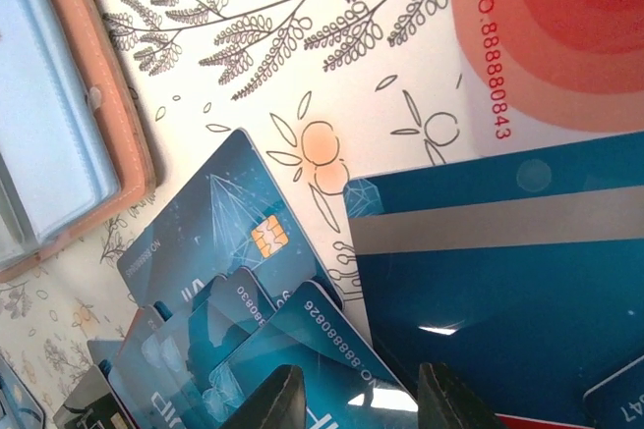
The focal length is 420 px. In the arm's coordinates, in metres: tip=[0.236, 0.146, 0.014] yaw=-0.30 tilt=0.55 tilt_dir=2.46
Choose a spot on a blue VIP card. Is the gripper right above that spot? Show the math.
Blue VIP card: pixel (353, 390)
Going straight down, the gripper lands at: (377, 377)
Error right in the picture ≈ -0.007 m
Error up in the picture ≈ -0.005 m
Picture right, in the arm's axes = (cos(yaw), sin(yaw)) = (cos(-0.30), sin(-0.30)) = (0.955, -0.296)
Picture up, in the arm's axes = (-sin(yaw), cos(yaw)) = (0.296, 0.955)
Move = error right · picture right + error up · picture up = -0.007 · (0.955, -0.296) + (-0.005) · (0.296, 0.955) = (-0.008, -0.003) m
Target = tip + move = (0.236, 0.146) + (-0.008, -0.003) = (0.228, 0.143) m
Length of the move = √((-0.008)² + (-0.003)²) = 0.009 m
Lined up (within 0.02 m)? 0.009 < 0.02, so yes
